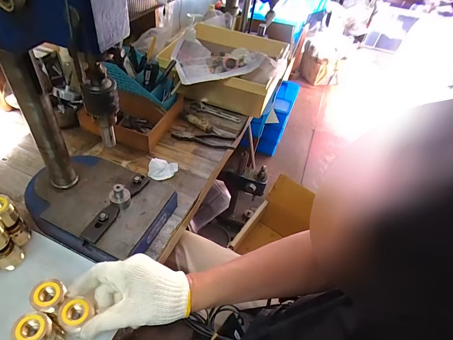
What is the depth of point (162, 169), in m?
0.585
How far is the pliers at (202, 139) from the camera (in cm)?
68.3
